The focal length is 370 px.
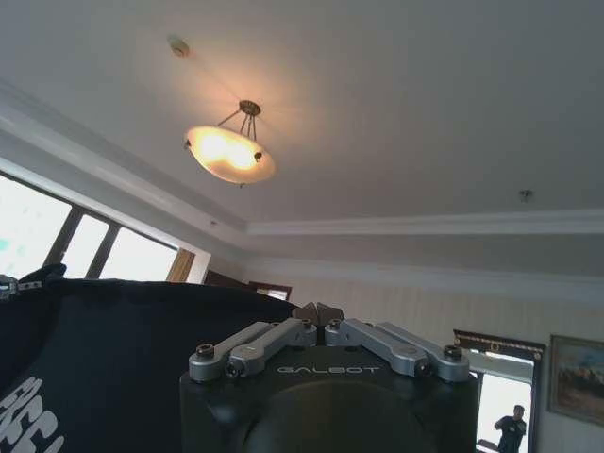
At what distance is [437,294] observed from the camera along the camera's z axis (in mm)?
3752

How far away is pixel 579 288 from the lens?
304.1 centimetres

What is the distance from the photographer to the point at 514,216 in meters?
2.587

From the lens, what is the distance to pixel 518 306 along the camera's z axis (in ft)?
10.814

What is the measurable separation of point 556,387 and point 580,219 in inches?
58.76

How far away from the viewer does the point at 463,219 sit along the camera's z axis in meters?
2.818

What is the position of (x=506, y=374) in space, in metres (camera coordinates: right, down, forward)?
(1.810, 1.264, 3.196)

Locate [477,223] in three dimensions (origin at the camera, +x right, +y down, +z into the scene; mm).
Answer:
(1335, -44, 2754)

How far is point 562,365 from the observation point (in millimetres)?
2963

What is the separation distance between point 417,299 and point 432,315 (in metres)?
0.221

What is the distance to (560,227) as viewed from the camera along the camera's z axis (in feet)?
7.960

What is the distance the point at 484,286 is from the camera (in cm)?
349.1

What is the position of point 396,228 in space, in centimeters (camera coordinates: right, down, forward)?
(84.8, -0.2, 318.6)

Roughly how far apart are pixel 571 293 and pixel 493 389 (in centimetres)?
105.3

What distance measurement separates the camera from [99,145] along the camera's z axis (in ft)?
10.534
